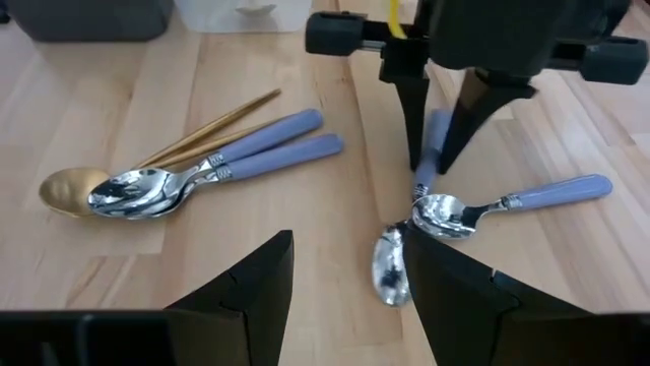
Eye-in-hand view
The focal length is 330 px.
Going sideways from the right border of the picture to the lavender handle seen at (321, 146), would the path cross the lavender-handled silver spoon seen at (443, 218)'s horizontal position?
yes
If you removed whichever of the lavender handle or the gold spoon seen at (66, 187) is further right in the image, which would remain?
the gold spoon
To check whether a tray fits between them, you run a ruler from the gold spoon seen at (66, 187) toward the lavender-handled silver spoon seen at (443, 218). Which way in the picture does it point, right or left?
right
